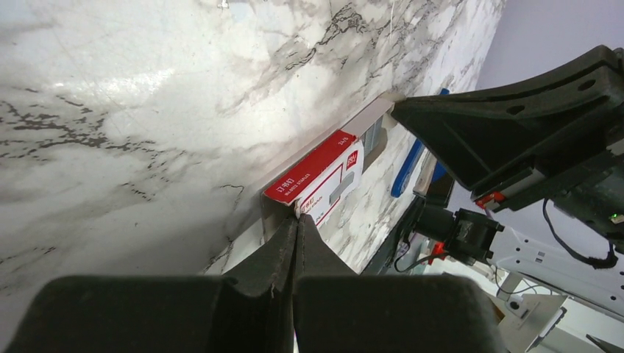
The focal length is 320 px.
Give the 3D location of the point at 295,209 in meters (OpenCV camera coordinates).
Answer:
(-0.009, 0.013, 0.142)

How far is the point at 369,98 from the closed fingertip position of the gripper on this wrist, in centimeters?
10.4

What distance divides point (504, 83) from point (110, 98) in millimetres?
778

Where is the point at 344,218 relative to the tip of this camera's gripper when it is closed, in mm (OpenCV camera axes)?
(31, 12, 114)

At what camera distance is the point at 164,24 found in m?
0.079

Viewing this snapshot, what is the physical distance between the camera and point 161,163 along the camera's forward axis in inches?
3.70

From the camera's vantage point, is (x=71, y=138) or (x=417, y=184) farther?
(x=417, y=184)

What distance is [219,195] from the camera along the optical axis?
0.122 meters

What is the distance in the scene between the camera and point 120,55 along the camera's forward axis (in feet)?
0.240

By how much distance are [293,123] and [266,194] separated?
34mm

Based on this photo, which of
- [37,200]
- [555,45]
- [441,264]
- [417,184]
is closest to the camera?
[37,200]

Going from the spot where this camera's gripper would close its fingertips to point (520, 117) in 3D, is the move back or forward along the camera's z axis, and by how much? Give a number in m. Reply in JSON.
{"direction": "forward", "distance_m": 0.029}

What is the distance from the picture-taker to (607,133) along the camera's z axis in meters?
0.157

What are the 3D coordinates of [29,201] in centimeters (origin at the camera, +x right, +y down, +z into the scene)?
(-6.2, 0.5, 6.9)

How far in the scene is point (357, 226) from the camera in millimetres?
310

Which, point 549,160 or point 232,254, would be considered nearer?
point 232,254

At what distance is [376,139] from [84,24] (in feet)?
0.595

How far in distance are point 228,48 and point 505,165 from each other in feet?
0.602

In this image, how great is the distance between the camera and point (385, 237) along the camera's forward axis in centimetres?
46.1

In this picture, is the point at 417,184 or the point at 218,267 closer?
the point at 218,267

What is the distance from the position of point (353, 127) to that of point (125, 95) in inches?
5.24

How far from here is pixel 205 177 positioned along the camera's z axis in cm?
11.1

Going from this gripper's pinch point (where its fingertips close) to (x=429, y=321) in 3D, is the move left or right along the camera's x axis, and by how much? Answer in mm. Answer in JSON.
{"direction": "right", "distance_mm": 18}

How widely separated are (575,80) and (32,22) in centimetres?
23.3

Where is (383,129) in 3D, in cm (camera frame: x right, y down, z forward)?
(4.9, -3.7, 23.1)

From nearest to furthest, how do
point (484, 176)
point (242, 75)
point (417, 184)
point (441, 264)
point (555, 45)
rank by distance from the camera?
point (242, 75)
point (484, 176)
point (417, 184)
point (555, 45)
point (441, 264)

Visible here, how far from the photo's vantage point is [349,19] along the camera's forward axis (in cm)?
15.2
